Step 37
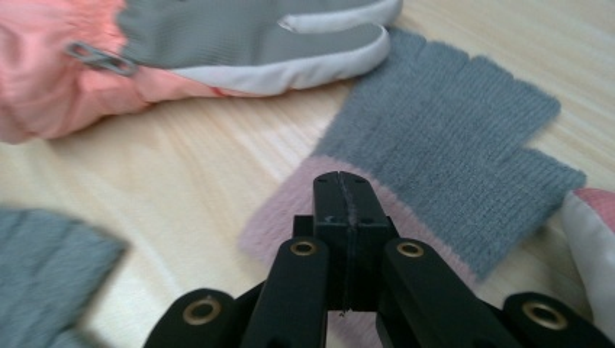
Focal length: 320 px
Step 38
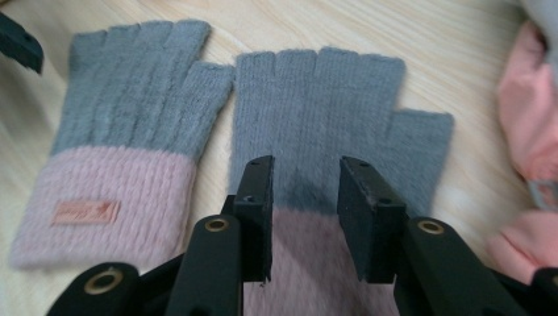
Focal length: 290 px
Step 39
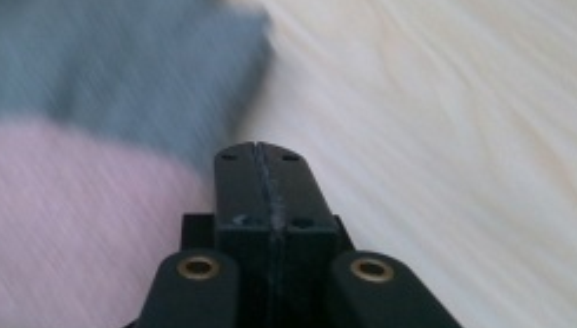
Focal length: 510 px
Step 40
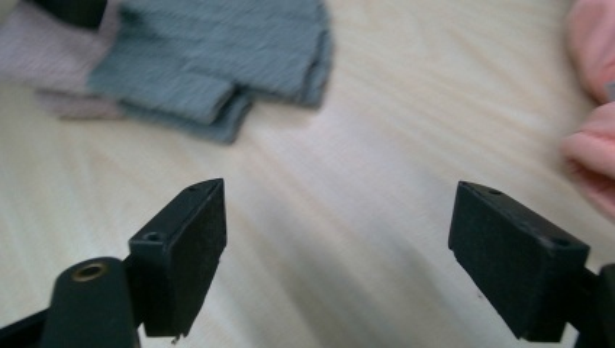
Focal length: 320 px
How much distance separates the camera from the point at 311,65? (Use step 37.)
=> 5.9 inches
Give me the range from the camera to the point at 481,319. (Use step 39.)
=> 6.1 inches
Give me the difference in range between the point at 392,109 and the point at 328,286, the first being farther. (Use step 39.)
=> 4.3 inches
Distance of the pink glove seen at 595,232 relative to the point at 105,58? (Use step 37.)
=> 7.5 inches
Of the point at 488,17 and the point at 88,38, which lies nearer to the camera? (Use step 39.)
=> the point at 88,38
